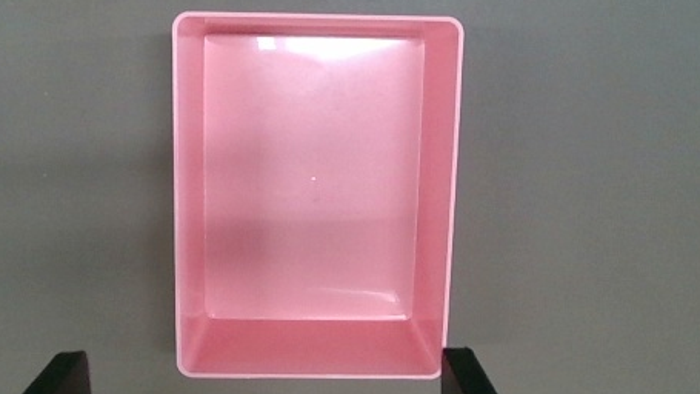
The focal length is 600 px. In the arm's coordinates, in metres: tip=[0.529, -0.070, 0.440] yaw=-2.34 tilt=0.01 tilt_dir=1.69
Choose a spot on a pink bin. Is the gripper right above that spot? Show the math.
Pink bin: pixel (316, 194)
Going straight down, the gripper lands at: (293, 147)
Offset right in the picture ≈ 0.022 m
Offset up in the picture ≈ -0.048 m
Picture right, in the arm's axes = (cos(yaw), sin(yaw)) = (cos(-2.34), sin(-2.34)) = (-0.696, -0.718)
Picture up, in the arm's axes = (-sin(yaw), cos(yaw)) = (0.718, -0.696)
Move = offset right × picture right + offset up × picture up = 0.022 × (-0.696, -0.718) + (-0.048) × (0.718, -0.696) = (-0.050, 0.018) m
Target = tip + move = (0.529, -0.070) + (-0.050, 0.018) = (0.479, -0.052) m
Distance to move = √((-0.050)² + 0.018²) = 0.053 m
Lined up (within 0.02 m)? 0.053 ≥ 0.02, so no
